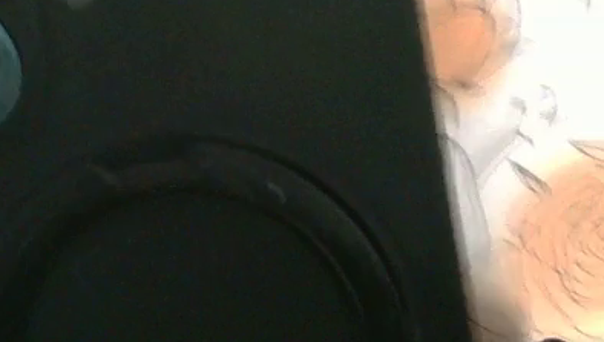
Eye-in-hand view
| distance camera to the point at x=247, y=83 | 9.0 cm |
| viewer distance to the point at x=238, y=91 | 8.9 cm |
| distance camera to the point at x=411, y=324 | 9.6 cm |
